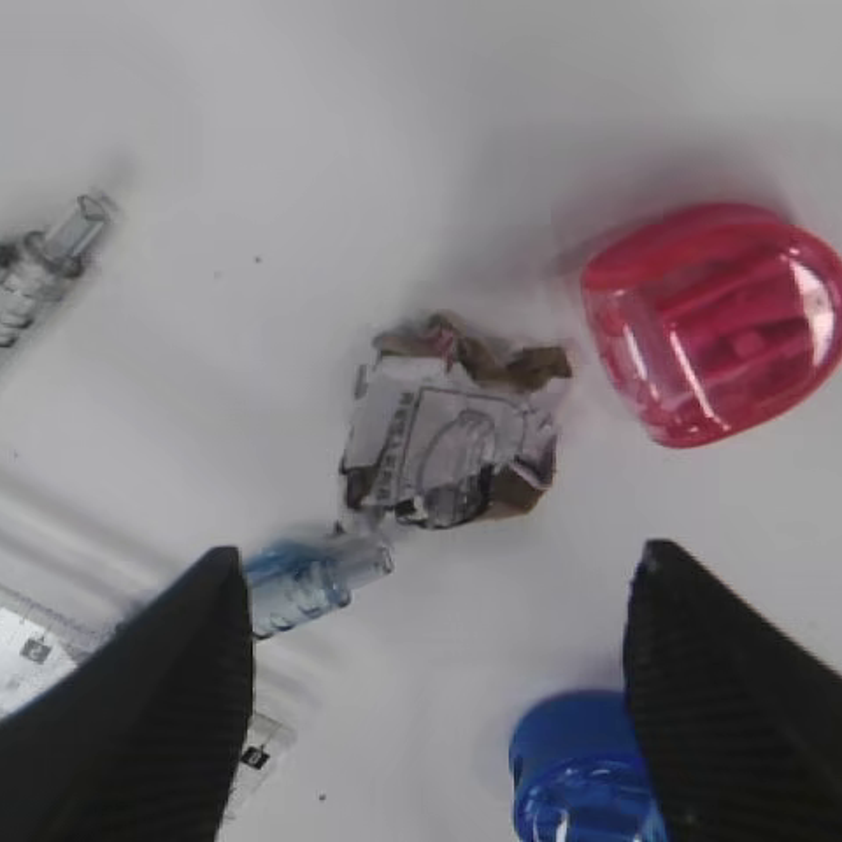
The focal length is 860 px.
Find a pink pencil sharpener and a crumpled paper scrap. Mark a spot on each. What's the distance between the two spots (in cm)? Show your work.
Pink pencil sharpener: at (720, 321), depth ≈ 14.3 cm
Crumpled paper scrap: at (442, 442), depth ≈ 14.0 cm
Offset across the image ≈ 5.0 cm
Depth offset = 14.3 - 14.0 = 0.3 cm
Distance = √(offset across the image² + depth offset²) = √(5.0² + 0.3²) = 5.0 cm
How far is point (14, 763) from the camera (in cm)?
7.0
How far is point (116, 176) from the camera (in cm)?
15.0
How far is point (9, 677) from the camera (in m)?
0.178
